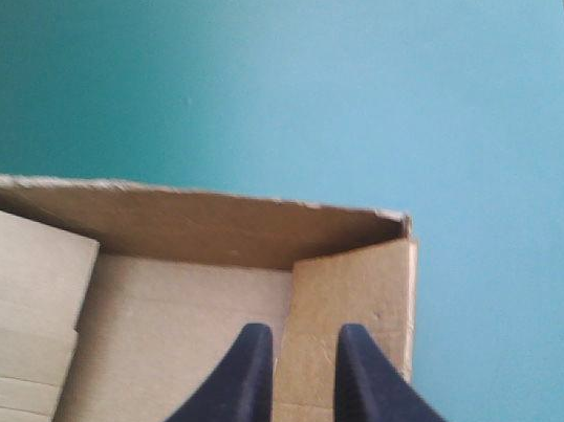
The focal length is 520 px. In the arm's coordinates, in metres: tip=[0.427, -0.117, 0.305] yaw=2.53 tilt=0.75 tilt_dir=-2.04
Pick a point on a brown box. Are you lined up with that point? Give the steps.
Brown box: at (195, 265)
Spot straight below the gripper: (344, 405)
Offset right in the image ≈ -0.111 m
Offset up in the image ≈ 0.098 m
Image right, in the arm's axes = (cos(yaw), sin(yaw)) = (cos(2.53), sin(2.53)) = (-0.819, 0.574)
Image up, in the arm's axes = (-sin(yaw), cos(yaw)) = (-0.574, -0.819)
Move = offset right × image right + offset up × image up = -0.111 × (-0.819, 0.574) + 0.098 × (-0.574, -0.819) = (0.035, -0.144) m
New position = tip + move = (0.427, -0.117) + (0.035, -0.144) = (0.462, -0.261) m
Length of the move = √(0.035² + (-0.144)²) = 0.148 m
Lined up (within 0.02 m)? 0.148 ≥ 0.02, so no
